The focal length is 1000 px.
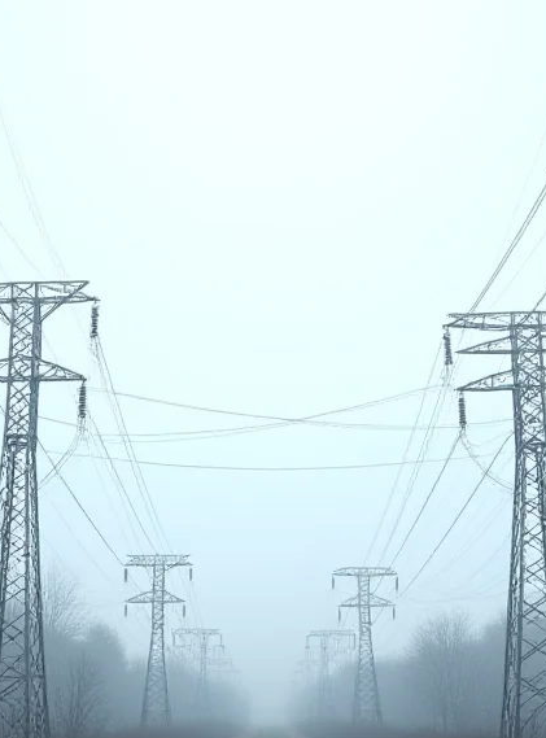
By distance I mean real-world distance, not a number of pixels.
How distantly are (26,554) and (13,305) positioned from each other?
297 inches

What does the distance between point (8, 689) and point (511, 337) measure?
730 inches

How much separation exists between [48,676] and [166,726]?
1889cm

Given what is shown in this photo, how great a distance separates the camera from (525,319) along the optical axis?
106 feet

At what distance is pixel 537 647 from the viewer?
2958cm

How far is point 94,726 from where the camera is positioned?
160 ft

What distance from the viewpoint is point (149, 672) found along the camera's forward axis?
6538 centimetres

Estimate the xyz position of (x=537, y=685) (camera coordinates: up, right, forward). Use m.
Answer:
(-21.29, 17.79, 66.83)

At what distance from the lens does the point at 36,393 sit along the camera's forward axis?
29.0 m

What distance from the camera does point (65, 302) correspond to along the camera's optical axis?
98.6 feet

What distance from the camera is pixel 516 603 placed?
32192mm

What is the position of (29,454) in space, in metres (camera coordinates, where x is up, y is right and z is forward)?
(-2.39, -6.81, 27.96)

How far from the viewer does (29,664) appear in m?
27.2

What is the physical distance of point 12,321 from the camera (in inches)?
1185

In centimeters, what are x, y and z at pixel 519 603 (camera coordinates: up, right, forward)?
(-704, 739, 2982)
